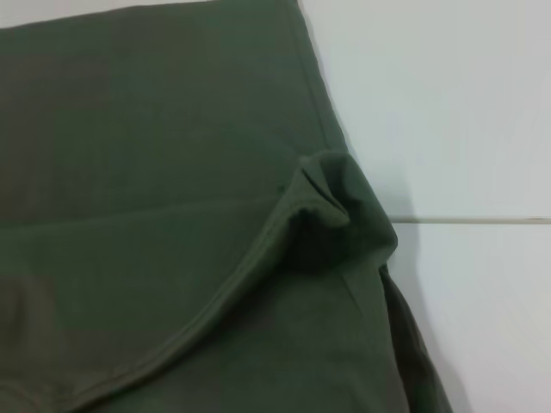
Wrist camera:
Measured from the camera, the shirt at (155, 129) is 35 cm away.
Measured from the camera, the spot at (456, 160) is 32 cm away.
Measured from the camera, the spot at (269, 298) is 25 cm away.
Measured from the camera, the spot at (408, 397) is 22 cm away.
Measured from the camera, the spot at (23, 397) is 23 cm away.
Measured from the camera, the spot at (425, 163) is 32 cm away.
